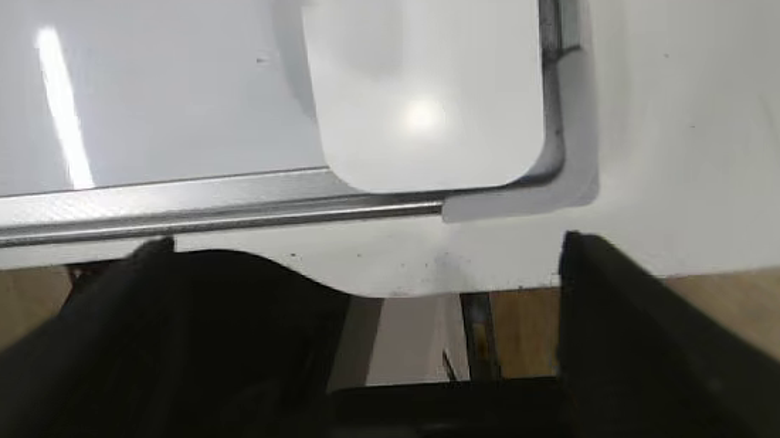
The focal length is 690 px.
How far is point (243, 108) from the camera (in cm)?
22.3
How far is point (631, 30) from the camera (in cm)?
21.2
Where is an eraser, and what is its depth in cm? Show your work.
Pixel: (427, 34)
Edge pixels: (301, 10), (537, 1)
Apparent size = sqrt((537 - 301)**2 + (10 - 1)**2) = 236 px
Physical size ~ 6.0 cm
Depth = focal length * physical size / apparent size = 690 * 6.0 / 236 = 17.5 cm
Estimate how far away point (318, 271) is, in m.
0.248
